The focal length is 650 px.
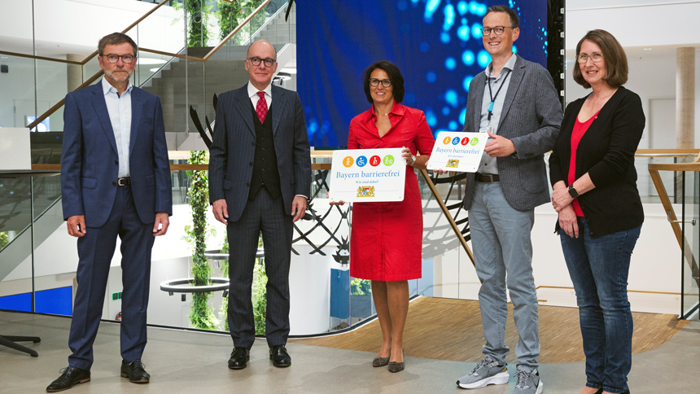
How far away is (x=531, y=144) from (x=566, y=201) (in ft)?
1.07

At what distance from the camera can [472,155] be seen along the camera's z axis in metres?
2.78

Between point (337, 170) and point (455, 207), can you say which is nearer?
point (337, 170)

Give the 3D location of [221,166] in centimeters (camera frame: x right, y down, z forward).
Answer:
(-66, -16, 333)

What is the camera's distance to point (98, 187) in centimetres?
301

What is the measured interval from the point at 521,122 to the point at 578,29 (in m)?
13.6

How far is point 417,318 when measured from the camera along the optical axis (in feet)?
14.5

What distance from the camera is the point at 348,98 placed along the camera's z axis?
4.24 metres

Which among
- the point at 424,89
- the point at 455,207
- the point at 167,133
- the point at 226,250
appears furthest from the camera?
the point at 167,133

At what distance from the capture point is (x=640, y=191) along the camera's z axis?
38.1 ft

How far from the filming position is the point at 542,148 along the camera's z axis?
2.78 meters

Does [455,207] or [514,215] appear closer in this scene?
[514,215]

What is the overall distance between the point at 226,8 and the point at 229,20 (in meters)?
0.19

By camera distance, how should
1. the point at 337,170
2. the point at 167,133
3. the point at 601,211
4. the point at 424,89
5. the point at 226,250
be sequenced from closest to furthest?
the point at 601,211 → the point at 337,170 → the point at 424,89 → the point at 226,250 → the point at 167,133

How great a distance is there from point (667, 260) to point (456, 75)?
5571 mm

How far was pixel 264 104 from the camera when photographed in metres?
3.35

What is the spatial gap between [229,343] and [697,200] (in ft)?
10.7

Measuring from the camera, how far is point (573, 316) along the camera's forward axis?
440 cm

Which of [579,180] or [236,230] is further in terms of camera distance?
[236,230]

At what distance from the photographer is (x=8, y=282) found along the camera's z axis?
17.6 feet

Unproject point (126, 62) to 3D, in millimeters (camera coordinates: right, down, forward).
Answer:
(-1045, -630, 3029)

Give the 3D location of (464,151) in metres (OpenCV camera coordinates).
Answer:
(0.50, -0.20, 2.81)

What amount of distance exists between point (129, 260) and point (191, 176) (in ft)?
11.2
